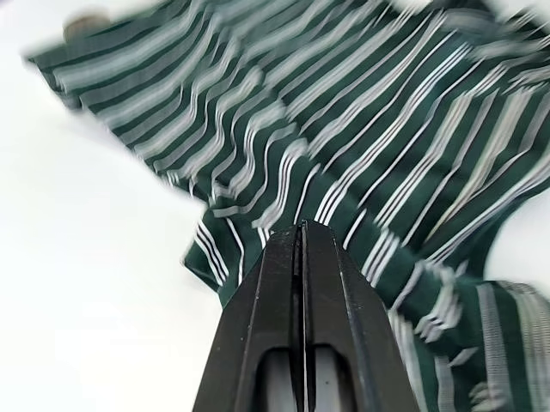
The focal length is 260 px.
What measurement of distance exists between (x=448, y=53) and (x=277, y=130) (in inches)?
7.26

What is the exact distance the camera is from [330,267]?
6.7cm

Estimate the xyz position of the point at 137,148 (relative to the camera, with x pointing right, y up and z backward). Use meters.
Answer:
(-0.129, 0.063, -0.231)

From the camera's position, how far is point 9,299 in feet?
0.573

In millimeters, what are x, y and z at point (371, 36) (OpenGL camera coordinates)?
(89, 187, -265)

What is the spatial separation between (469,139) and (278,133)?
155 mm

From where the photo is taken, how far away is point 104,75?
242mm

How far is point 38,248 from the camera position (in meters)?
0.192

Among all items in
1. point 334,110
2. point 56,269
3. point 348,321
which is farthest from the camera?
point 334,110

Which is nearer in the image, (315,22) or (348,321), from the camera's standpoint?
(348,321)

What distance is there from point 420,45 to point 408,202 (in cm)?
17.2

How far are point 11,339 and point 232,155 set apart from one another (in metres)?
0.194

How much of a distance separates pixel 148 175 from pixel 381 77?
23.0 centimetres

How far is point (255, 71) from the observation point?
252 millimetres

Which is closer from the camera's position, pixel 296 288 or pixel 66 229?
pixel 296 288

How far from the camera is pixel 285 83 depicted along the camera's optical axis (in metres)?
0.249

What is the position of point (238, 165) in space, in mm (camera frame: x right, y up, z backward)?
(-37, 45, -212)

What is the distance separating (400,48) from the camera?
0.840ft

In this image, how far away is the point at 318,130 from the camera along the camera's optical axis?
22.5 cm

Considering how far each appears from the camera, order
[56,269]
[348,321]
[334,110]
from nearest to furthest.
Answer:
[348,321], [56,269], [334,110]

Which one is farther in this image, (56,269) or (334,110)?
(334,110)

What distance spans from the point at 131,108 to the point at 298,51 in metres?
0.172

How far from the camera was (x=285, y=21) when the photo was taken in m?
0.277
